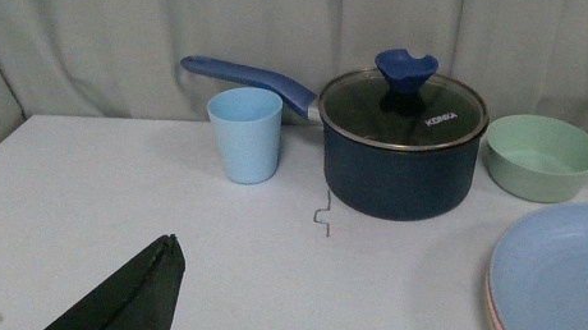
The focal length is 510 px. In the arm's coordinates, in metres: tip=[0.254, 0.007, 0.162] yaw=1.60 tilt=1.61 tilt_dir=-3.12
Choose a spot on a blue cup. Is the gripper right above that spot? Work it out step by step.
Blue cup: pixel (249, 156)
Where the gripper would land: below the picture
Offset right in the picture ≈ -0.085 m
Offset up in the picture ≈ 0.378 m
Picture right, in the arm's axes = (cos(yaw), sin(yaw)) = (cos(1.60), sin(1.60)) = (-0.029, 1.000)
Picture up, in the arm's axes = (-sin(yaw), cos(yaw)) = (-1.000, -0.029)
Move = offset right × picture right + offset up × picture up = -0.085 × (-0.029, 1.000) + 0.378 × (-1.000, -0.029) = (-0.376, -0.096) m
Target = tip + move = (0.254, 0.007) + (-0.376, -0.096) = (-0.122, -0.089) m
Length of the move = √((-0.376)² + (-0.096)²) = 0.388 m
Lined up (within 0.02 m)? 0.388 ≥ 0.02, so no
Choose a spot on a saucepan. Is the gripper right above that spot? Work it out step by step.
Saucepan: pixel (417, 169)
Where the gripper would land: below the picture
Offset right in the picture ≈ 0.076 m
Offset up in the picture ≈ 0.318 m
Picture right, in the arm's axes = (cos(yaw), sin(yaw)) = (cos(1.60), sin(1.60)) = (-0.029, 1.000)
Picture up, in the arm's axes = (-sin(yaw), cos(yaw)) = (-1.000, -0.029)
Move = offset right × picture right + offset up × picture up = 0.076 × (-0.029, 1.000) + 0.318 × (-1.000, -0.029) = (-0.320, 0.067) m
Target = tip + move = (0.254, 0.007) + (-0.320, 0.067) = (-0.066, 0.074) m
Length of the move = √((-0.320)² + 0.067²) = 0.327 m
Lined up (within 0.02 m)? 0.327 ≥ 0.02, so no
